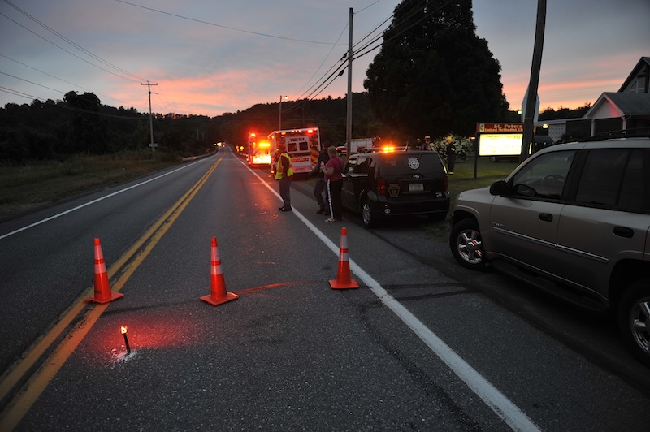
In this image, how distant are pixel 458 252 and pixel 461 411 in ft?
12.1

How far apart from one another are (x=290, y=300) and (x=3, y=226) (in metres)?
9.95

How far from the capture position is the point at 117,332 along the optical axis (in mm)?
4188

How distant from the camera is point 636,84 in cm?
3803

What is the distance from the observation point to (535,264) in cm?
462

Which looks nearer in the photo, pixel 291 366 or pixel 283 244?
pixel 291 366

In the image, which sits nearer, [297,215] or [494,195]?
[494,195]

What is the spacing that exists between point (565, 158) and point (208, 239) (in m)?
6.36

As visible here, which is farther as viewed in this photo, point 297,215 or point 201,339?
point 297,215

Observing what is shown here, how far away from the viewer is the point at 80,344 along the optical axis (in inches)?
154

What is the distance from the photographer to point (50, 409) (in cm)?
294

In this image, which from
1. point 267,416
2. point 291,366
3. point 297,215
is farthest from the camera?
point 297,215

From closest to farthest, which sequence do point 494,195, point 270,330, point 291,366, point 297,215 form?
point 291,366 < point 270,330 < point 494,195 < point 297,215

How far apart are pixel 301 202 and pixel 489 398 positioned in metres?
11.4

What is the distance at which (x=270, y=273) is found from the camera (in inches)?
239

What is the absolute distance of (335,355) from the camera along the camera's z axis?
364cm

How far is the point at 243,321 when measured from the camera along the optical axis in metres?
4.38

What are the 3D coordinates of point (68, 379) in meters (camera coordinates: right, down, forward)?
(-2.02, 1.29, 3.33)

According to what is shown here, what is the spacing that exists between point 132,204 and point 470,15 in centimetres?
3814

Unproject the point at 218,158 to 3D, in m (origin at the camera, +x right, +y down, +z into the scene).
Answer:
(-19.17, -10.28, 75.69)

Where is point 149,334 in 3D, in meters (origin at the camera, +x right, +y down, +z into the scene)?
(-1.71, 1.15, 4.09)

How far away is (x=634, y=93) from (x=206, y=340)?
135ft

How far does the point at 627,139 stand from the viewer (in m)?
3.88
